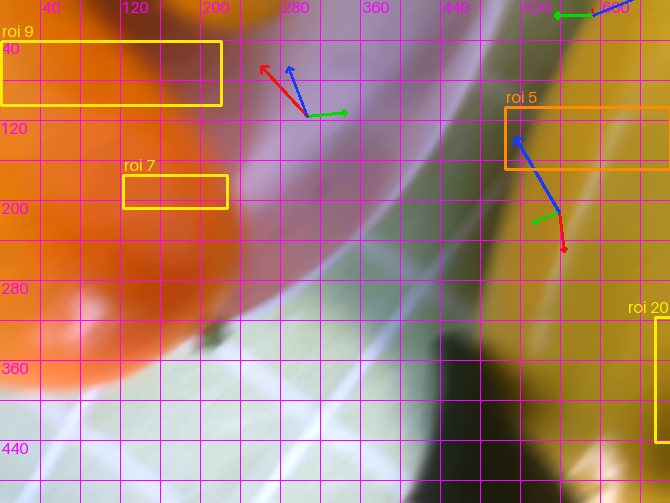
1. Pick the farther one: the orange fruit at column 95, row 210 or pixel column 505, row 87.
pixel column 505, row 87
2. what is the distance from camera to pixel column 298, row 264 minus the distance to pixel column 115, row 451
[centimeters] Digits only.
-2.0
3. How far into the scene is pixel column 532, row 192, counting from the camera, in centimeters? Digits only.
10.4
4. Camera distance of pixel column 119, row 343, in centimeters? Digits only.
10.0
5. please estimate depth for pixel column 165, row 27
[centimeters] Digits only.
13.2
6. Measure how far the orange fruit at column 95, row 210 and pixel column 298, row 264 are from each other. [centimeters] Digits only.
4.8
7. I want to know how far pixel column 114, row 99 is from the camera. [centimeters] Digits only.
9.6
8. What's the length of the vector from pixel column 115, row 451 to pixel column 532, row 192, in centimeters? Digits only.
11.2
